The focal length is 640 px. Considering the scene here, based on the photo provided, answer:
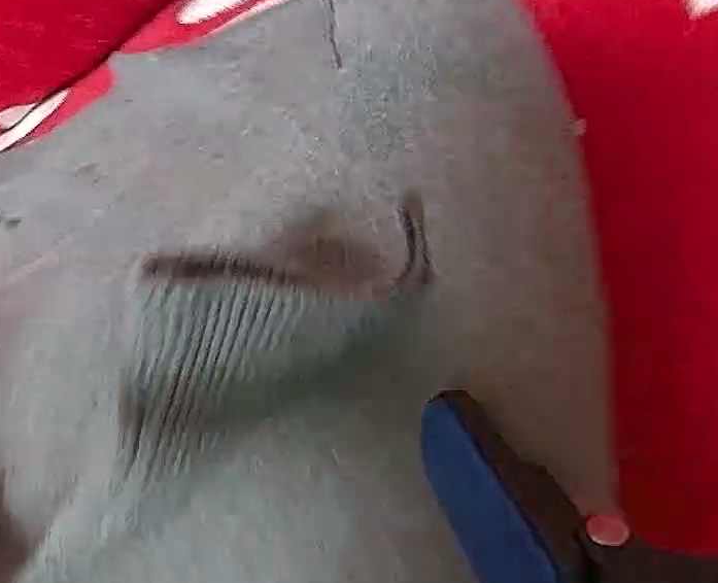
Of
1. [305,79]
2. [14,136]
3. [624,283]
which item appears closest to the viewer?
[624,283]

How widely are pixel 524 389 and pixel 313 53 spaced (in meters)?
0.127

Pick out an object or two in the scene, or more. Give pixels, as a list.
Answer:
- ribbed cuff (218, 341)

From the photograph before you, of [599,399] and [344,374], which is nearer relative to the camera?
[599,399]

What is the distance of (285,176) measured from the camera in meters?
0.179

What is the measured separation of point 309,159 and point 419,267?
5.6 centimetres

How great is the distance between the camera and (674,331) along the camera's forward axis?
12.3 centimetres

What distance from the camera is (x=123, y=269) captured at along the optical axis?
208 mm

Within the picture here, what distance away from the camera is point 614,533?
8.3 centimetres

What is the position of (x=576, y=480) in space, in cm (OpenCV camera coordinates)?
(4.1, 3.4, 10.8)

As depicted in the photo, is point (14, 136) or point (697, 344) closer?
point (697, 344)

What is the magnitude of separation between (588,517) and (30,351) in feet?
0.690

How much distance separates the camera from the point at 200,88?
216 mm

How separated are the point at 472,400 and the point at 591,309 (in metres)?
0.029

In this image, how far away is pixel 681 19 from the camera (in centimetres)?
14.3

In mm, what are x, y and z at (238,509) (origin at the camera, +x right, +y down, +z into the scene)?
(-26, 51, 138)

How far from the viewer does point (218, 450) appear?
142 mm

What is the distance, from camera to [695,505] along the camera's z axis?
0.109 meters
